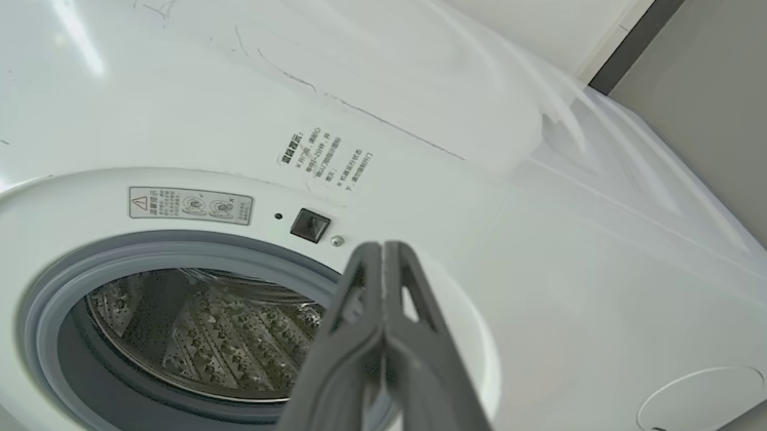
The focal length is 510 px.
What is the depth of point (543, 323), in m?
0.385
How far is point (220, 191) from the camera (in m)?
0.335
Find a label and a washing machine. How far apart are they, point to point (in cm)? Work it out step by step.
Label: pixel (154, 201), depth ≈ 33.9 cm
Washing machine: pixel (104, 99), depth ≈ 27.5 cm
Offset in the image plane ≈ 5.3 cm
Depth offset = 33.9 - 27.5 = 6.4 cm
Distance = √(offset in the image plane² + depth offset²) = √(5.3² + 6.4²) = 8.3 cm
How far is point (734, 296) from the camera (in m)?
0.377
